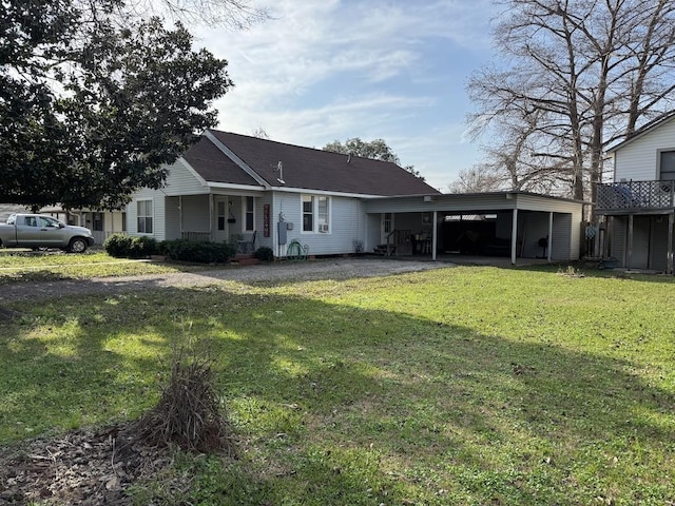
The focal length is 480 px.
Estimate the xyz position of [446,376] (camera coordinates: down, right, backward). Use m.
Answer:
(1.25, 1.10, -4.87)

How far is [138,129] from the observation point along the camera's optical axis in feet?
35.6

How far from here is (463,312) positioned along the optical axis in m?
8.29

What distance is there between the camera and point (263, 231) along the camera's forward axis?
720 inches

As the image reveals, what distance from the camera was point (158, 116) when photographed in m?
11.4

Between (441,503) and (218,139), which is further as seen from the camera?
(218,139)

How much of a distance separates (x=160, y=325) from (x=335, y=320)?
8.45 feet

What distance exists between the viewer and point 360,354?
18.4 feet

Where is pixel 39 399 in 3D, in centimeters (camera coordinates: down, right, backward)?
(122, -250, -404)

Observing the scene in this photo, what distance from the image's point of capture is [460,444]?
3.40 metres

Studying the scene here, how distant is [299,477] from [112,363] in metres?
3.07

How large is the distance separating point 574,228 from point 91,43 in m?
20.0

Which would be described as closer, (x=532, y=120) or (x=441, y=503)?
(x=441, y=503)

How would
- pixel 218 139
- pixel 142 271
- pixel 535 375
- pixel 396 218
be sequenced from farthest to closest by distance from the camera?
pixel 396 218 → pixel 218 139 → pixel 142 271 → pixel 535 375

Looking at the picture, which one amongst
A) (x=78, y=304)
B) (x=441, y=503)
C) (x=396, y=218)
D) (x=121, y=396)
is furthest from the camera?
(x=396, y=218)

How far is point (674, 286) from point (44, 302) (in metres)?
14.6

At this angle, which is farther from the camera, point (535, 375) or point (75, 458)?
point (535, 375)

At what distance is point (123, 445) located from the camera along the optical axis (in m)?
3.12

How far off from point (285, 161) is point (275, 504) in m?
19.2

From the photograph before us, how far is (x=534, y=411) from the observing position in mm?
4004

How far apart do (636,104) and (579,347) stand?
2211 cm

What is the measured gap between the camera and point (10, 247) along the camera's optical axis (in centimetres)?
2141

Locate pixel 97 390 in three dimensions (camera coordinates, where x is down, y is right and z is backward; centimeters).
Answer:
(122, -213, -429)
